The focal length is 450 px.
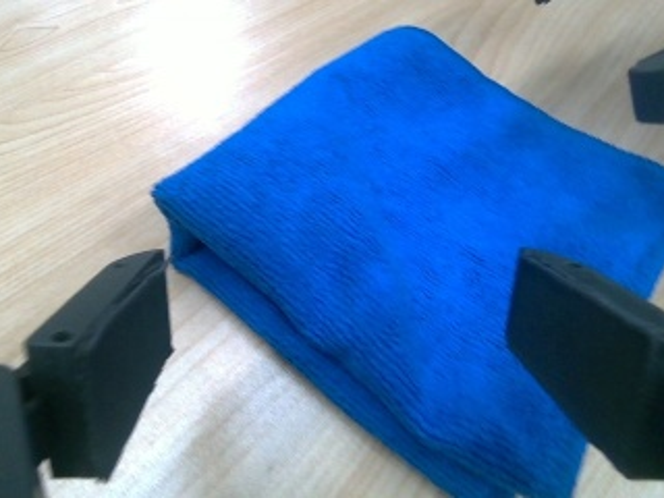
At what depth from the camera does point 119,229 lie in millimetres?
164

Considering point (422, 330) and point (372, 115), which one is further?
point (372, 115)

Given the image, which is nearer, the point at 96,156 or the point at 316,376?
the point at 316,376

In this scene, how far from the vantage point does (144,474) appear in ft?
0.401

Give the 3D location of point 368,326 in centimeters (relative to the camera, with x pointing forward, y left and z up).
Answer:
(13.2, -1.0, -2.3)

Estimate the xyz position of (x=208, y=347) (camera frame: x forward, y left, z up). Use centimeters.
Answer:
(14.4, 4.1, -3.2)

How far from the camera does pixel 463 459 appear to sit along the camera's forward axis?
0.123m

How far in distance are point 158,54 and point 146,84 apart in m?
0.023

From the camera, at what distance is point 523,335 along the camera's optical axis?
9.5 cm

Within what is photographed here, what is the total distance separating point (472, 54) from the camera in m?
0.246

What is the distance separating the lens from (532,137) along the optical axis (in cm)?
19.0

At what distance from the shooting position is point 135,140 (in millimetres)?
189

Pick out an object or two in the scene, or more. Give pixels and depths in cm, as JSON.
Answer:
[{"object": "cloth", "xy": [430, 239], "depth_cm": 15.3}]

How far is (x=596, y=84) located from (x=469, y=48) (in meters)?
0.066

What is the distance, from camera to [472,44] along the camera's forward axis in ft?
0.825

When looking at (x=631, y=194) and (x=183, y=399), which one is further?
(x=631, y=194)

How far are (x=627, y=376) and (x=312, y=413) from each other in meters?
0.089

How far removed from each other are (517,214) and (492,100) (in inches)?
2.29
